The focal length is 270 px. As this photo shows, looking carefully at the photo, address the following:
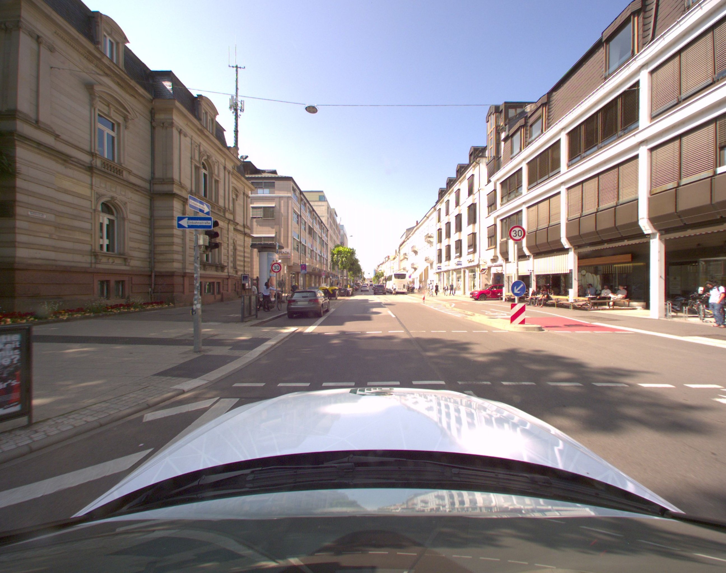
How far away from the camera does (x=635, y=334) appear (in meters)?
8.61

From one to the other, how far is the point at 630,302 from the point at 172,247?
26.8 metres

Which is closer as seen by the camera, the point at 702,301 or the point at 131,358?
the point at 131,358

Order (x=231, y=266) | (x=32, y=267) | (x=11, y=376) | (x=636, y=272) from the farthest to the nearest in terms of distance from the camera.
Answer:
1. (x=231, y=266)
2. (x=636, y=272)
3. (x=32, y=267)
4. (x=11, y=376)

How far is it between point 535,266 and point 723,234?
9.08m

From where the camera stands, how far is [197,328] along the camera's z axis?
9500mm

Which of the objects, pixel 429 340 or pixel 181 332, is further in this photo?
pixel 181 332

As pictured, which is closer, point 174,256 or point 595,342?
point 595,342

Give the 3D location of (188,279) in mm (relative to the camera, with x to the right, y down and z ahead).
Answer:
(-11446, -326, 17268)

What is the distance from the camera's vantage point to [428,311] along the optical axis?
53.5ft

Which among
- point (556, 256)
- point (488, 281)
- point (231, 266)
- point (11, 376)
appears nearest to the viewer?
point (11, 376)

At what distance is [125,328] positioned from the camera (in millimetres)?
9019

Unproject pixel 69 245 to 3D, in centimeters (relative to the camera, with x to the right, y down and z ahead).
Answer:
(-1286, -166, 1168)

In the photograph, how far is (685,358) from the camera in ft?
19.0

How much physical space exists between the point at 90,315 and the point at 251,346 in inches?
368

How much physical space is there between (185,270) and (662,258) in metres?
26.6

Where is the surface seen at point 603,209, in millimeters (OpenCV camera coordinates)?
(12180, -3827, 14053)

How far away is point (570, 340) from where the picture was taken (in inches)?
294

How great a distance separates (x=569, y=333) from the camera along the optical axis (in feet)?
28.6

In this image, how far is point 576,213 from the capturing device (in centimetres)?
1581

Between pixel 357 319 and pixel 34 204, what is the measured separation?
43.3 ft

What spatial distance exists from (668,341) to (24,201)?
21.8 m

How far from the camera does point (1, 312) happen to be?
30.1 feet
